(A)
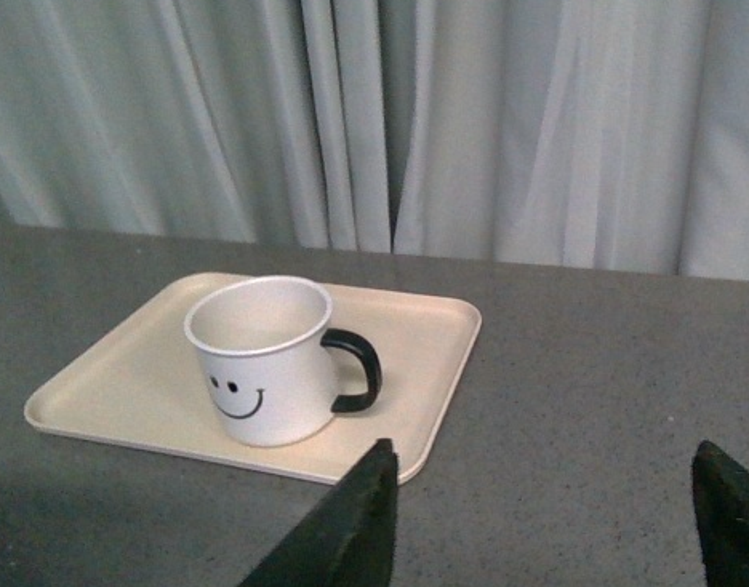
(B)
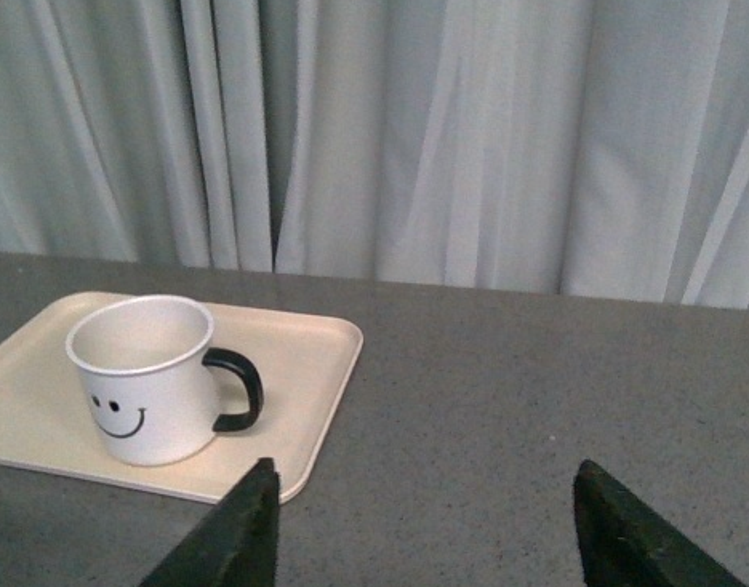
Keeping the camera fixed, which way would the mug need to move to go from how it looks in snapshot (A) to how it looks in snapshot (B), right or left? left
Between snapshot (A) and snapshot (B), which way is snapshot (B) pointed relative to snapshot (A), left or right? right
